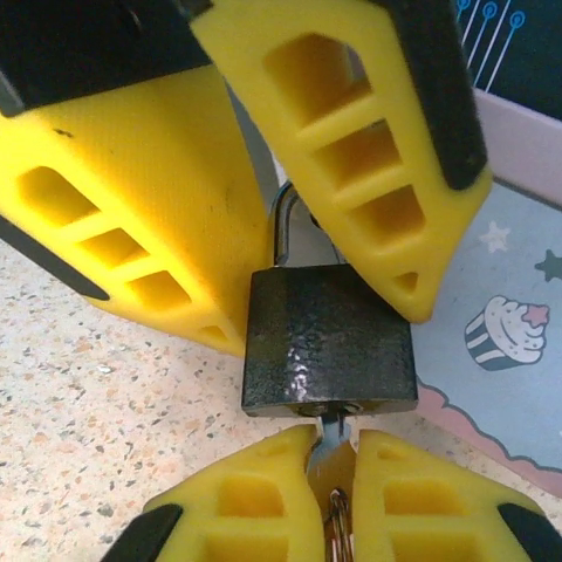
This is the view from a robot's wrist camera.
**Question:** Which vertical direction in image space decreases the gripper's distance from the padlock at pixel (328, 345)?
Options: up | down
**Answer:** up

**Question:** From the key at pixel (330, 432), is the padlock at pixel (328, 345) down or up in the frame?
Options: up | down
**Answer:** up

